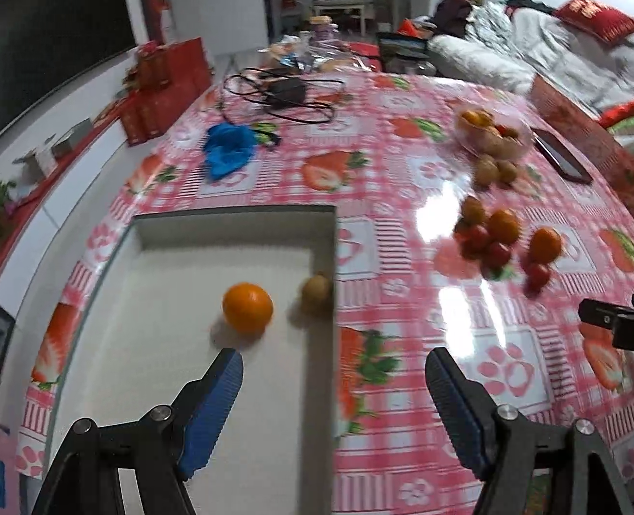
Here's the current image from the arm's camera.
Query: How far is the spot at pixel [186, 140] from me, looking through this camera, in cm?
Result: 41.6 cm
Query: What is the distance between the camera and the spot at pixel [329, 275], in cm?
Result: 23.4 cm
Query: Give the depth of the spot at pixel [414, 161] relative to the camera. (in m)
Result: 0.340 m
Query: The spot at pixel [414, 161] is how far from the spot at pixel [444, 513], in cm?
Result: 35.4 cm
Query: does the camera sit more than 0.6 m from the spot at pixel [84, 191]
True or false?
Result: true
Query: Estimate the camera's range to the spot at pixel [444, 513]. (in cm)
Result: 11.5 cm
